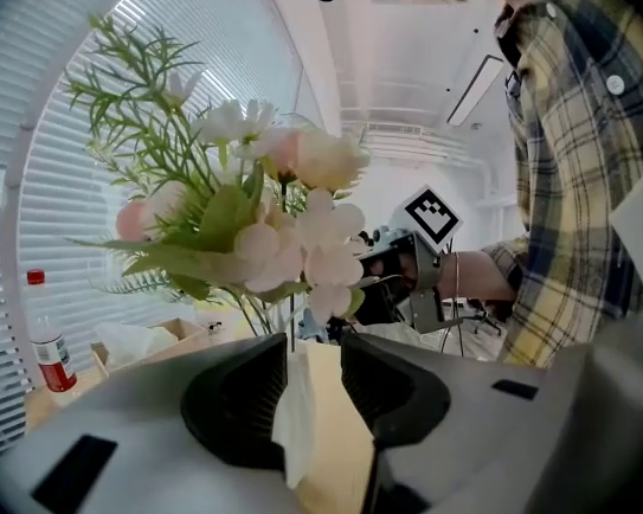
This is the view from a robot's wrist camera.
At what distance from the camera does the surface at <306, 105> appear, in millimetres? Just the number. 1133
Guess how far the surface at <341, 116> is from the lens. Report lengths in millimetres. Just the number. 2504
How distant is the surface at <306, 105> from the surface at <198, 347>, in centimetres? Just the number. 161.6
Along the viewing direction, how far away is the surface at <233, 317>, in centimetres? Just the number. 45.5
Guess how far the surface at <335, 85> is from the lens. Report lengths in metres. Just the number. 1.911
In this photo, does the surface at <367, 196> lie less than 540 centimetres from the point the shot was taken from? yes
